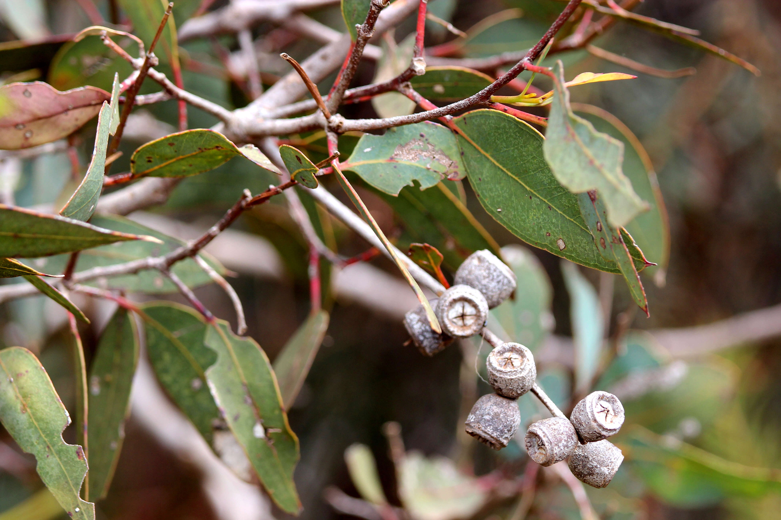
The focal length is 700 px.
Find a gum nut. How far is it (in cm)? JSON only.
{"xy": [486, 277], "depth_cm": 14.8}
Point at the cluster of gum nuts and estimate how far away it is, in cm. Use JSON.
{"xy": [518, 380], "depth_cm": 12.9}
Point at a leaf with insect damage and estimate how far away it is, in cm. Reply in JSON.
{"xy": [110, 399], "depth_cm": 19.8}
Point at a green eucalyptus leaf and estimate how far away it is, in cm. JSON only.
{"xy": [135, 253], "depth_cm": 21.5}
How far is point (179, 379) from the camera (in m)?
0.20
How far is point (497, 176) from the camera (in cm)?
14.9
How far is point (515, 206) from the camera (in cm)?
14.7
